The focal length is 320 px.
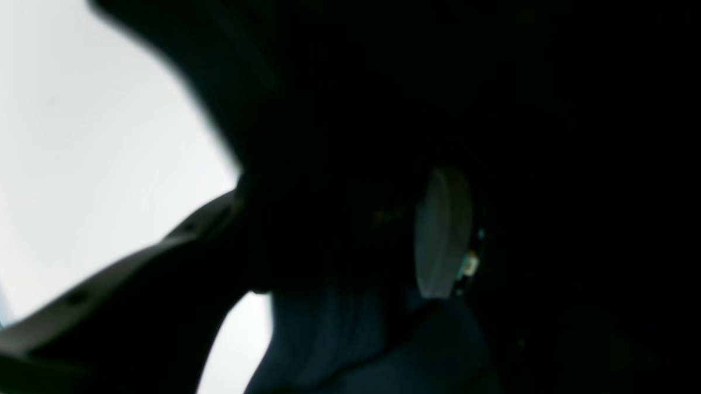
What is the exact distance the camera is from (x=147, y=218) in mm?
184

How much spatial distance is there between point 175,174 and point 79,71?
0.226 feet

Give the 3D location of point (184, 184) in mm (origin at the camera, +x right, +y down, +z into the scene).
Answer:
(-84, -6, 163)

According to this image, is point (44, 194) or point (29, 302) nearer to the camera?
point (44, 194)

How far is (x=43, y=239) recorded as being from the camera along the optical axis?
0.790 ft

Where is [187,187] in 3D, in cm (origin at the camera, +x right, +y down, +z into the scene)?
(-8.2, -0.5, 16.3)

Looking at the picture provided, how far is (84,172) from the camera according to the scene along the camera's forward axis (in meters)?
0.189

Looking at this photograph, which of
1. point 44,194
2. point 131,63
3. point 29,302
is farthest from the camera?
point 29,302

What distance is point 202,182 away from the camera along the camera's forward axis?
0.517 feet

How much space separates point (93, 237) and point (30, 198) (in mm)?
61

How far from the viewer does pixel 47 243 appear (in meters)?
0.241

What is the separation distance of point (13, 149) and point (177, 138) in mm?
148

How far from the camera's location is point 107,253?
0.214 m

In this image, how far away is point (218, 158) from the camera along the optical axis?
148mm

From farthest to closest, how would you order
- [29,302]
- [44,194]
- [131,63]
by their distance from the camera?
1. [29,302]
2. [44,194]
3. [131,63]

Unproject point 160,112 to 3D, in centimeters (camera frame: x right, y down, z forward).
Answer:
(-8.9, -4.0, 15.0)

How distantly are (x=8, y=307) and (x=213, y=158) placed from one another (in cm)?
38.3

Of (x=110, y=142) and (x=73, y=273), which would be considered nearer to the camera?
(x=110, y=142)

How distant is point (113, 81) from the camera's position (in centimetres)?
15.4

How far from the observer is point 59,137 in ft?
0.606

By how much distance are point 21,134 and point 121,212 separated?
0.276 feet

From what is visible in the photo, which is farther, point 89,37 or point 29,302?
point 29,302
